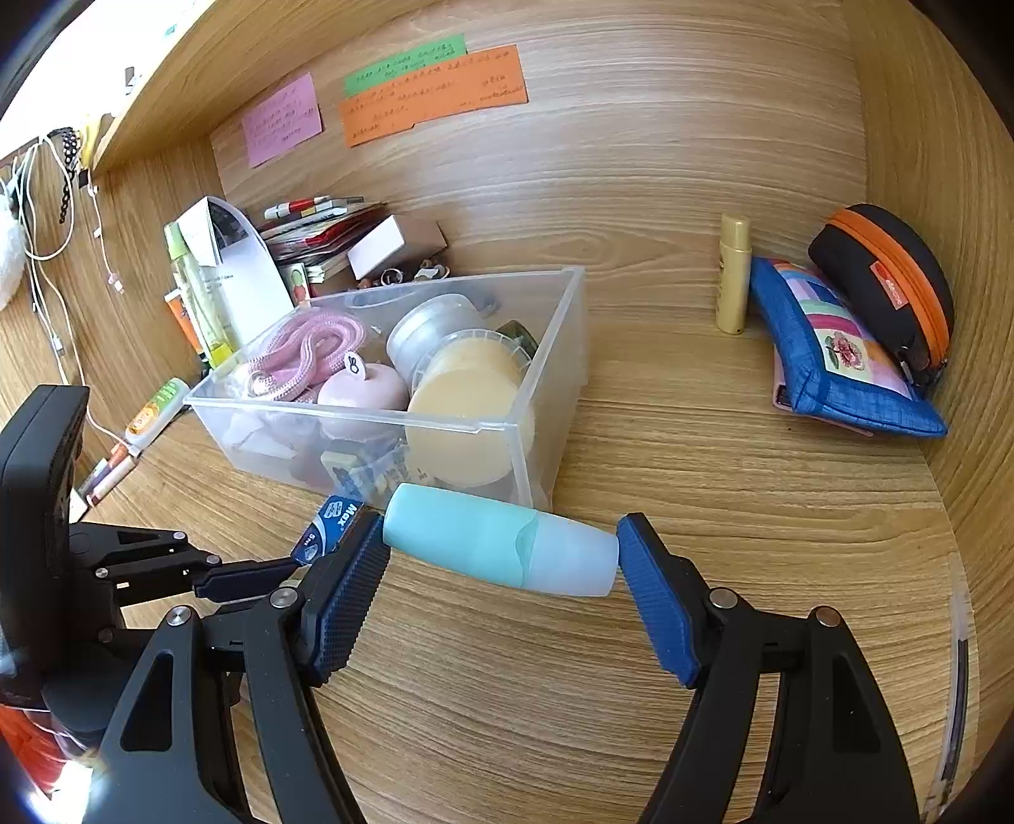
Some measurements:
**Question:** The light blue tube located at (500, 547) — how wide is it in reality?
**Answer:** 2.4 centimetres

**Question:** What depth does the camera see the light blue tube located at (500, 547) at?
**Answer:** 10.4 centimetres

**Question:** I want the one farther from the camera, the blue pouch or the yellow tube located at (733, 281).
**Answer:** the yellow tube

